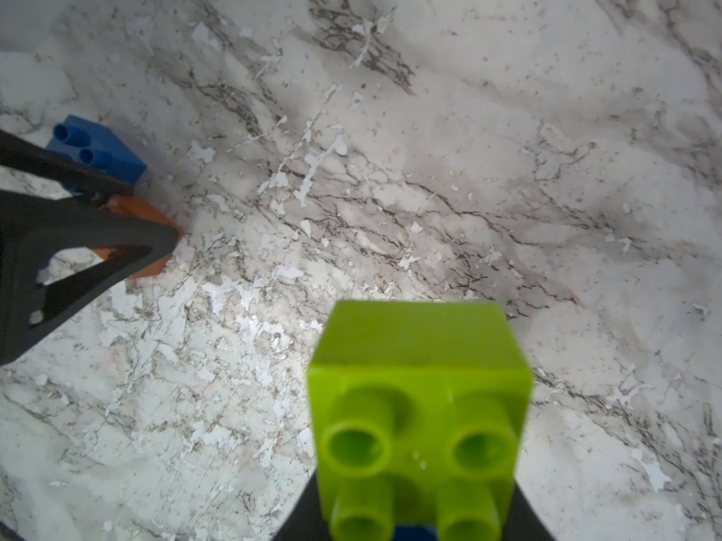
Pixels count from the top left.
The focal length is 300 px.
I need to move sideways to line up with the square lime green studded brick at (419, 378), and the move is 0.003 meters right.
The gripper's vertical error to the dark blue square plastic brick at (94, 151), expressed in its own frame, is 0.069 meters up.
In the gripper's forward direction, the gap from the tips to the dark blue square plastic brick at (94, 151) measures 0.099 meters.
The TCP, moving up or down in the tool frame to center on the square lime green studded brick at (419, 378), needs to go 0.048 meters up.
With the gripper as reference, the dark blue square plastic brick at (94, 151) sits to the left.
